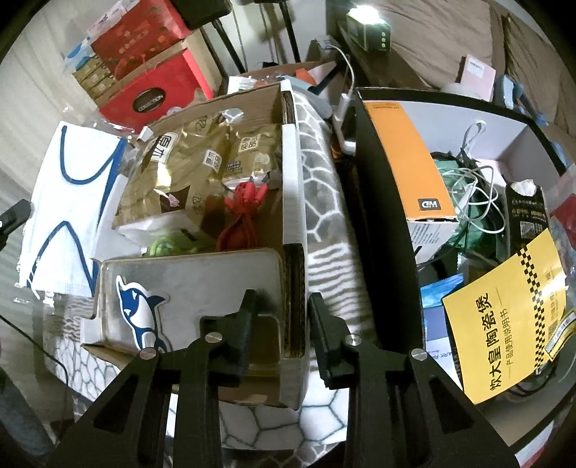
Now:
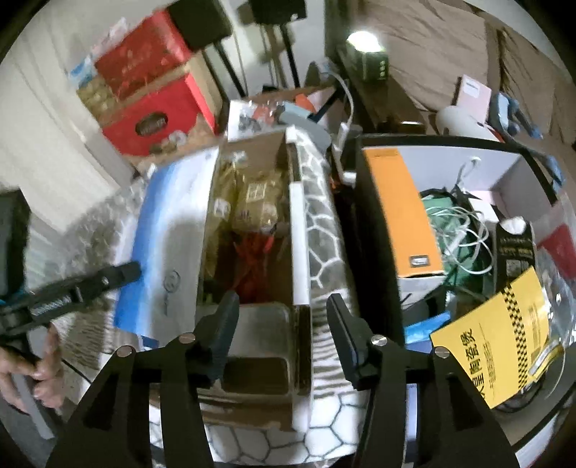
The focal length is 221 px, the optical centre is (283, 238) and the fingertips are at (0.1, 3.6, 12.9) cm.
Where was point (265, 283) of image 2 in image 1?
[256, 233]
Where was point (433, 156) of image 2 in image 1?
[437, 115]
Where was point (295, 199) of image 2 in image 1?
[287, 139]
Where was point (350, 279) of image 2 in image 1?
[352, 236]
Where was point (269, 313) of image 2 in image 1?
[258, 261]
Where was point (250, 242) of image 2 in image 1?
[241, 192]
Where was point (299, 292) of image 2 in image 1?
[290, 230]
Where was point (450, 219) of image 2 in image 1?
[458, 179]
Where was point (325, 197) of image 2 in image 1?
[323, 152]
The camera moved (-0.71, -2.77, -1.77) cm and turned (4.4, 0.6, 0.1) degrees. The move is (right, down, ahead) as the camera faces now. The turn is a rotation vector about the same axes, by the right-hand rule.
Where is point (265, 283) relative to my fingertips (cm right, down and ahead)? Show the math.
Match in image 1: (256, 233)
Lens distortion: small
Corrected for the turn = (256, 233) rotated by (-4.4, -0.6, -0.1) degrees = (254, 250)
Disparity in y = 250 − 283 = -33 px
Pixels from centre = 250 − 238 = 12 px
Depth = (focal length × move down − pixels from centre × move ahead) / disparity = (221 × (-2.77) − 12 × (-1.77)) / (-33) = (-612.17 − (-21.24)) / (-33) = -590.93 / (-33) = 17.9 cm
Right of the camera = (x − centre x) × depth / focal length = (265 − 283) × 17.9 / 221 = -1.5 cm
Down from the camera = (y − centre y) × depth / focal length = (283 − 238) × 17.9 / 221 = 3.6 cm
Offset = (right, down, depth) − fingertips = (-1.5, 3.6, 17.9) − (0.1, 3.6, 12.9) = (-1.6, 0.0, 5.0) cm
If I closed now, would that point be between the fingertips? no
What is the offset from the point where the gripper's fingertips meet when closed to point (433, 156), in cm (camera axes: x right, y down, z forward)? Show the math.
Match in image 1: (437, 115)
Lens distortion: too large to triangulate
Estimated depth ≈ 20.1 cm
Right of the camera ≈ 17.6 cm
Down from the camera ≈ -9.6 cm
Offset = (right, down, depth) − fingertips = (17.6, -9.6, 20.1) − (0.1, 3.6, 12.9) = (17.5, -13.2, 7.2) cm
If I closed now, would that point be between the fingertips? no
